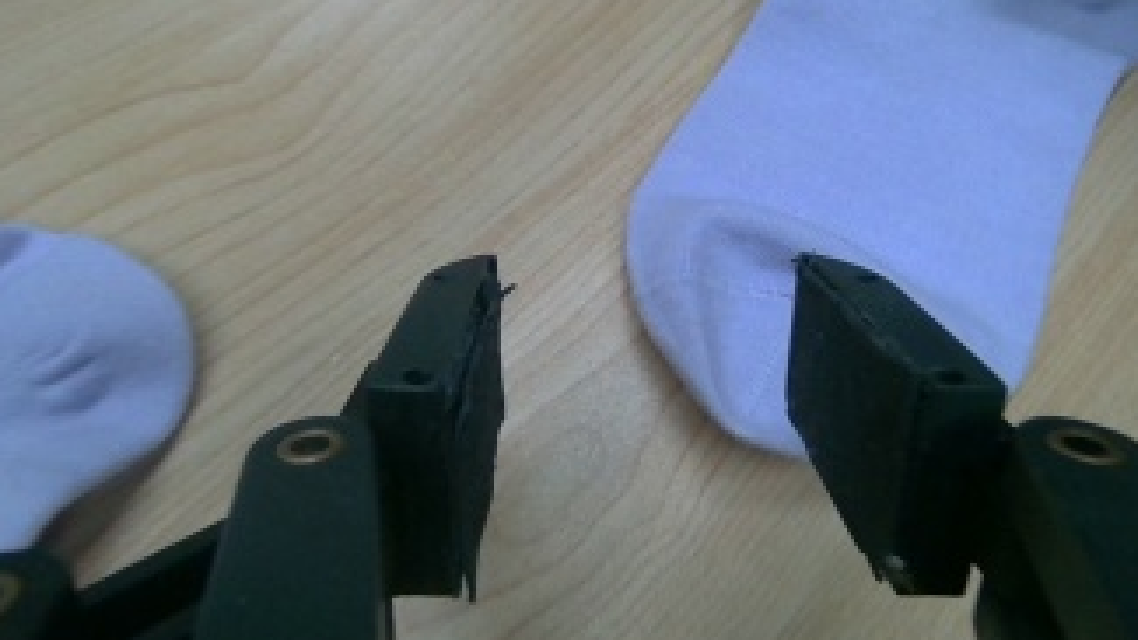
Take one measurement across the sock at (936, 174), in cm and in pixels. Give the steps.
Physical size ≈ 8.0 cm
Endpoints: (714, 79), (1059, 227)
Size in pixels = √((1059 - 714)² + (227 - 79)²) = 375 px
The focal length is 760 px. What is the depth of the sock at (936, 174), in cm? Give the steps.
Distance from the camera = focal length · physical size / size in pixels = 760 · 8.0 / 375 = 16.2 cm
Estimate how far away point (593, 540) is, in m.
0.13
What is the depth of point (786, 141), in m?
0.17
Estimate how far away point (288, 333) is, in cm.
14.6
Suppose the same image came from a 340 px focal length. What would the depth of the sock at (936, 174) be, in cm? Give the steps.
Distance from the camera = focal length · physical size / size in pixels = 340 · 8.0 / 375 = 7.3 cm
